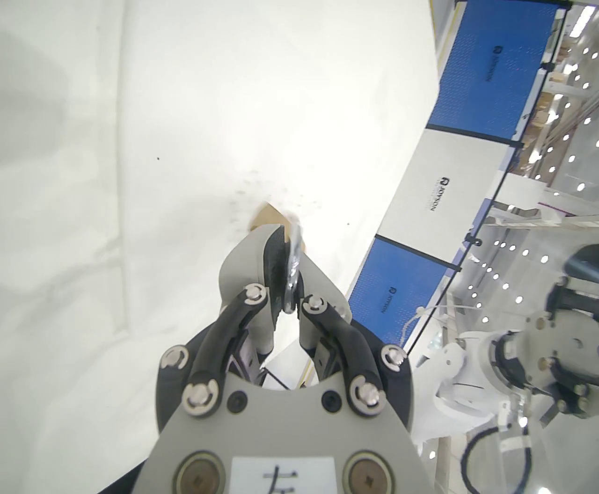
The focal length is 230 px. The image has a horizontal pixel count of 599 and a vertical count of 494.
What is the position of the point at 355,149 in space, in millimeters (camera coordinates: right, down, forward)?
(82, -123, 280)

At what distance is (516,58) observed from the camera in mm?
2046

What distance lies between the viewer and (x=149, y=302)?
147 mm

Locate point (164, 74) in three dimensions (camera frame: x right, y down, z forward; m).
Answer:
(-0.057, -0.078, 0.096)

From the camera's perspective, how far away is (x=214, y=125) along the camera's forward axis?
0.411 ft

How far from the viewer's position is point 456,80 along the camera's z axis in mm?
2425

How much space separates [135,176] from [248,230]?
0.310 ft

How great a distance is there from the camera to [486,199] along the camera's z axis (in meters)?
2.423

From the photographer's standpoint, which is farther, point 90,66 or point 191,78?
point 191,78

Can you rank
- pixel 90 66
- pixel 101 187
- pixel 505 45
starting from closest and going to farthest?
pixel 90 66 → pixel 101 187 → pixel 505 45

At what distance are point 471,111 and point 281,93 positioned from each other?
3.365m

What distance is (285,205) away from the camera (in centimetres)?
21.6

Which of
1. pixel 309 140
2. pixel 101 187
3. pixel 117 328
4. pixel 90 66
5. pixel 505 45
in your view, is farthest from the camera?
pixel 505 45

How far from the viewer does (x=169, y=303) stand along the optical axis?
0.527 feet

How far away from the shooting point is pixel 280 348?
1.487 ft

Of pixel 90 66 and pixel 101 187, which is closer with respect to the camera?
pixel 90 66

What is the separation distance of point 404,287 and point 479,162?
5.769ft

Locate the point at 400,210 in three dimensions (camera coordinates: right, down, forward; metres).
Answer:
(1.479, -0.501, 2.995)

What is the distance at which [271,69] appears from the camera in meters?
0.136

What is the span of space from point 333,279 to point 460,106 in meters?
3.190

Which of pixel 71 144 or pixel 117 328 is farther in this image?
pixel 117 328

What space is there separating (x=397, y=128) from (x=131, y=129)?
401 mm

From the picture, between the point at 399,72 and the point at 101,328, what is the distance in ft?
1.325
